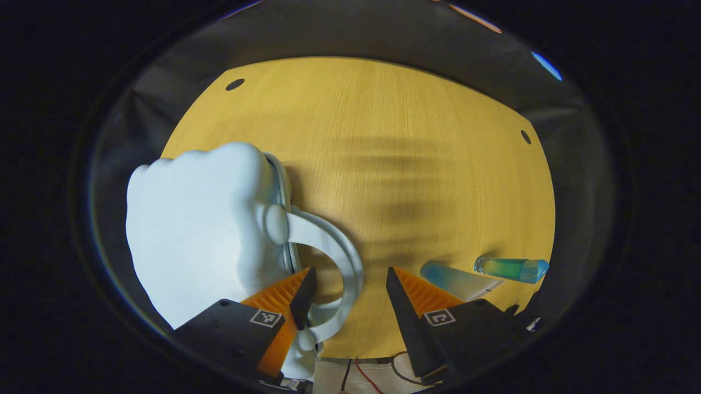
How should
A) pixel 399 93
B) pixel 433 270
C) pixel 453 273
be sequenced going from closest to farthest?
pixel 453 273
pixel 433 270
pixel 399 93

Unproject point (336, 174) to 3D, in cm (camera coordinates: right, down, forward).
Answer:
(-2.1, -4.4, 25.3)

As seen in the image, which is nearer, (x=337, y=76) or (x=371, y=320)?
(x=371, y=320)

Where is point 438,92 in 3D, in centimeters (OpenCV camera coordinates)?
(20.8, -28.9, 30.0)

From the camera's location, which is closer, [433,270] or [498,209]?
[433,270]

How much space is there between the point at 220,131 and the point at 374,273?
41.1 centimetres

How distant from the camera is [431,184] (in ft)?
0.856

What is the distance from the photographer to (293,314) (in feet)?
0.248

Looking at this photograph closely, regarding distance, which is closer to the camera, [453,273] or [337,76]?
[453,273]

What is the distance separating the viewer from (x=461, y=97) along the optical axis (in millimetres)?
304

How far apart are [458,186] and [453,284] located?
19.8 cm

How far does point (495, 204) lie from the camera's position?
26.2cm

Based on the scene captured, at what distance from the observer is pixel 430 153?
0.270m

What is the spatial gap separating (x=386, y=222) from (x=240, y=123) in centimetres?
33.9

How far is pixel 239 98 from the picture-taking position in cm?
27.3

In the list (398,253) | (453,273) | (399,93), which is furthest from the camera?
(399,93)

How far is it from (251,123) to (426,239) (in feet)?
1.257

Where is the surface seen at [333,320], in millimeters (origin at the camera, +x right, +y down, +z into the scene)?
(-18, 142, 141)

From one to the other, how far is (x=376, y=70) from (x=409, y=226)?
39.8 cm

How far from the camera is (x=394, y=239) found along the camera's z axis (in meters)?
0.241

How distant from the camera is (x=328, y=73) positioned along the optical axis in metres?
0.292

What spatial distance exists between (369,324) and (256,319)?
247 mm

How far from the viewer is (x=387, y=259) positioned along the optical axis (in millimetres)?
235
